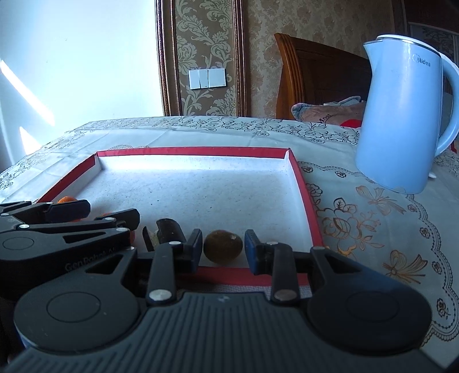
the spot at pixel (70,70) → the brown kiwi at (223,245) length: 101 centimeters
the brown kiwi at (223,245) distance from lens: 14 centimeters
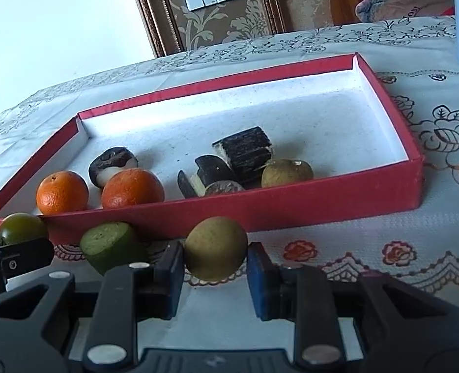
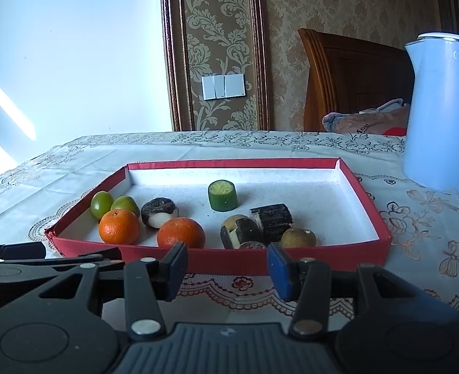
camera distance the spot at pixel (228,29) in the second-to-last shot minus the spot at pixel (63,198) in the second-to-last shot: 74 centimeters
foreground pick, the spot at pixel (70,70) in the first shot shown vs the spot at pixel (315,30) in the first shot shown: The spot at pixel (70,70) in the first shot shown
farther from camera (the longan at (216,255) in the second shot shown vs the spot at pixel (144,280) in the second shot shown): The longan at (216,255) in the second shot shown
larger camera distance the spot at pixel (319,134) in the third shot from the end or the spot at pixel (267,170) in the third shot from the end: The spot at pixel (319,134) in the third shot from the end
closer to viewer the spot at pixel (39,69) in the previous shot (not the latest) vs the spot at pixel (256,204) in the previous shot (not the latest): The spot at pixel (256,204) in the previous shot (not the latest)
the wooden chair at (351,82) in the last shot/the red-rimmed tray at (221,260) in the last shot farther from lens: The wooden chair
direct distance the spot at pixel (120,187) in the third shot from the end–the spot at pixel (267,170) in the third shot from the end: 21 centimeters
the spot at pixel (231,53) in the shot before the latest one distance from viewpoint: 58 centimeters
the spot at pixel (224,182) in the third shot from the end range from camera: 28 centimeters
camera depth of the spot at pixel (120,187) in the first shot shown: 28 centimeters
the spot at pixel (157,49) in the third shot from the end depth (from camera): 75 centimeters
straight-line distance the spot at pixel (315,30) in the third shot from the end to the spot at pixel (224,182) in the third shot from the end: 141 centimeters
